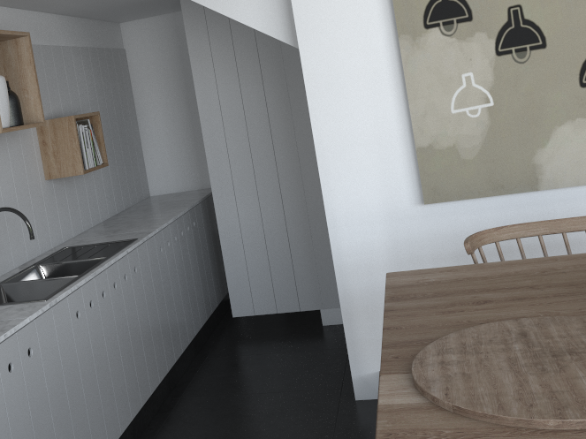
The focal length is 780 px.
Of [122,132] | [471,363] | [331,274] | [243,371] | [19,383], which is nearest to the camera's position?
[471,363]

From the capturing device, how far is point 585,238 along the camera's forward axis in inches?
148

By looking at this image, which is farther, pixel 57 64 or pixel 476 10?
pixel 57 64

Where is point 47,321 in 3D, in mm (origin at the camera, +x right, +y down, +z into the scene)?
(-972, 408, 3070)

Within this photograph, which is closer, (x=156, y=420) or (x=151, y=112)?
(x=156, y=420)

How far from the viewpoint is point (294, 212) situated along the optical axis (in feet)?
16.9

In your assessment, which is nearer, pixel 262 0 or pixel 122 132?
pixel 262 0

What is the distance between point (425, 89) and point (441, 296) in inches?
57.0

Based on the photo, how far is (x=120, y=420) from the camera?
146 inches

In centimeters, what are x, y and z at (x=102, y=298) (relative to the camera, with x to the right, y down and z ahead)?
(-89, 37, 363)

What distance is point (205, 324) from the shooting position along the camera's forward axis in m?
5.30

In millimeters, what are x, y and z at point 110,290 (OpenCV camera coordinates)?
(-873, 344, 3743)

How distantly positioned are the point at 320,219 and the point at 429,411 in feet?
11.3

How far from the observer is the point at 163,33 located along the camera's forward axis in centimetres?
591

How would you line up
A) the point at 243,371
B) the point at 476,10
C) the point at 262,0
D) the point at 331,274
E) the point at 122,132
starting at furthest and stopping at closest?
the point at 122,132 → the point at 331,274 → the point at 243,371 → the point at 262,0 → the point at 476,10

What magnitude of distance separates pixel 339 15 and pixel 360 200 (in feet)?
2.94

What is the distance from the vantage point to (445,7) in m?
3.58

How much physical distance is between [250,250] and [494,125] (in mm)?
2078

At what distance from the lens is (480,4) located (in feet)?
11.7

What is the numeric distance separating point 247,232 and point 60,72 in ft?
5.29

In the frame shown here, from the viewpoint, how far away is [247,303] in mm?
5321

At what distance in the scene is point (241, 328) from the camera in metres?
5.46

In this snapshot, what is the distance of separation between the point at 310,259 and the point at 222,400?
4.17 feet
